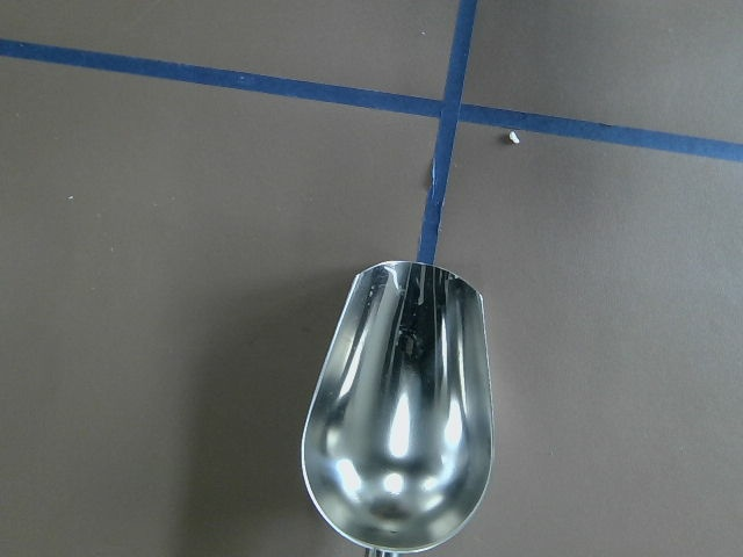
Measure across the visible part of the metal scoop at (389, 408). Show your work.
Physical size ≈ 9.8 cm
Endpoints: (310, 408), (491, 408)
Size in pixels = 491 - 310 = 181 px
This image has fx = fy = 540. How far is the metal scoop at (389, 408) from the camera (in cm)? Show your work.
Distance from the camera = focal length * physical size / size in pixels = 540 * 9.8 / 181 = 29.2 cm
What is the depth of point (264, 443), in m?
0.317
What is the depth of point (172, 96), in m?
0.316
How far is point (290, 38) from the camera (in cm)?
31.2
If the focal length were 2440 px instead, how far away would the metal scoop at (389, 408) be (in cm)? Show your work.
Distance from the camera = focal length * physical size / size in pixels = 2440 * 9.8 / 181 = 132.1 cm
